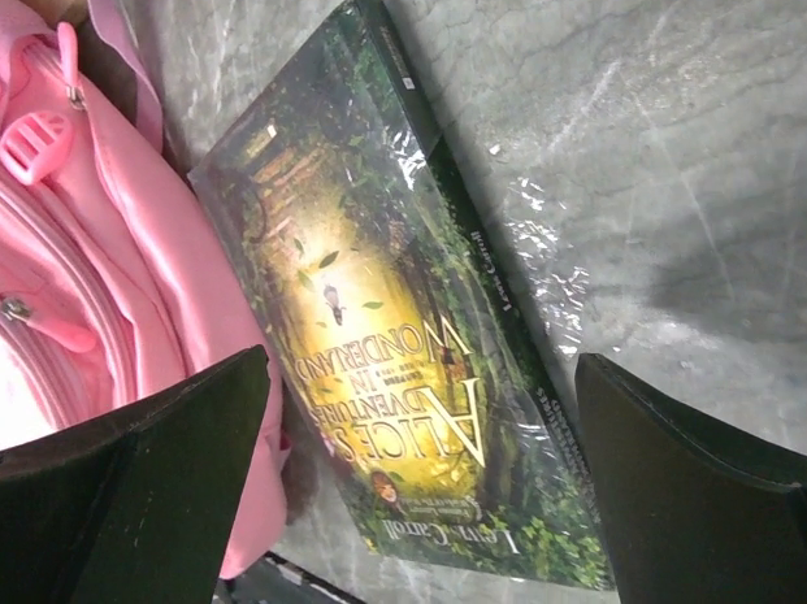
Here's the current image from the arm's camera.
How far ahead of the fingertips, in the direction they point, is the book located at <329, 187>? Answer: 3.4 in
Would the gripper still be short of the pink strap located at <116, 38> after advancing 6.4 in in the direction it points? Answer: yes
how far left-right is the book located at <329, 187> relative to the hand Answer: 1.5 in to the left
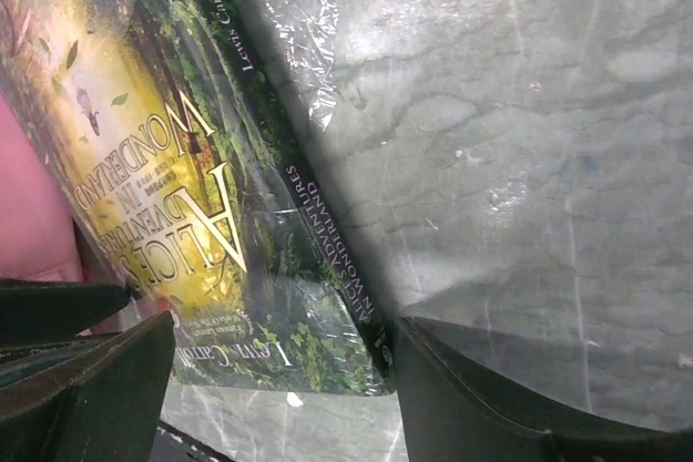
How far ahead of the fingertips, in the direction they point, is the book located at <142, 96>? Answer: 2.4 in
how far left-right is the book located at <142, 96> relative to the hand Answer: 1.8 in to the left
